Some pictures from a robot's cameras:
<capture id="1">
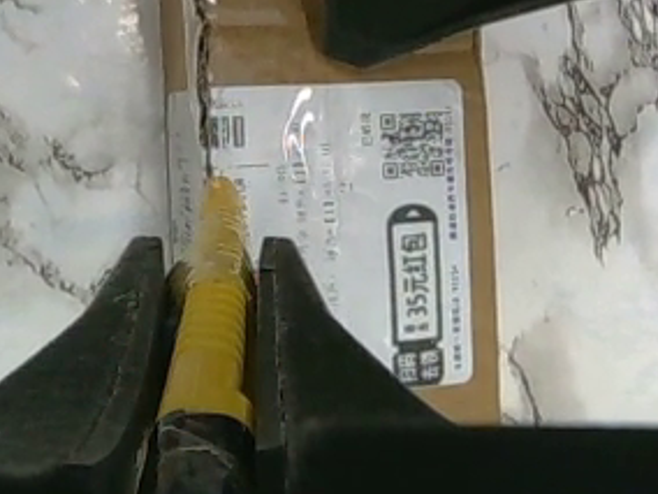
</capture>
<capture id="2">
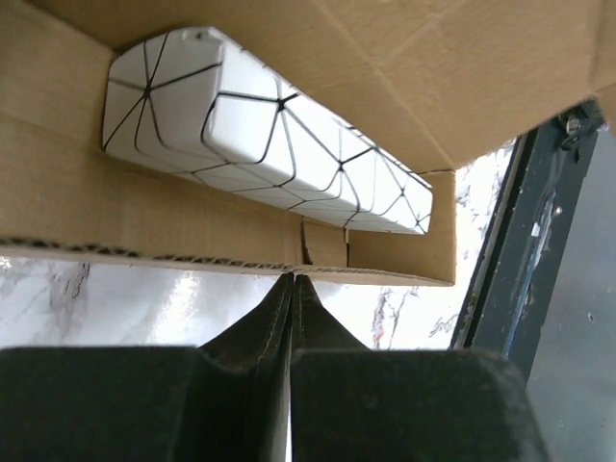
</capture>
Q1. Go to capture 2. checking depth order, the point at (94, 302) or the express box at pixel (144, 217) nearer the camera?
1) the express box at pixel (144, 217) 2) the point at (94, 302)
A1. 1

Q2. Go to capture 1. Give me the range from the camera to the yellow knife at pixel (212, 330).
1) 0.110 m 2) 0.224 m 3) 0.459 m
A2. 1

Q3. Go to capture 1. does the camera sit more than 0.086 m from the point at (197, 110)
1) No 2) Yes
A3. 2

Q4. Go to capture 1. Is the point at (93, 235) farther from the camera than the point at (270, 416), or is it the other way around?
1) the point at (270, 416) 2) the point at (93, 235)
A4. 2

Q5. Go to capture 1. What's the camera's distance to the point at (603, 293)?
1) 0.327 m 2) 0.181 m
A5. 1

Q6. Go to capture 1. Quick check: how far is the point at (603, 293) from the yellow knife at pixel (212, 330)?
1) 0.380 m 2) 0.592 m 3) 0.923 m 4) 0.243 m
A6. 4

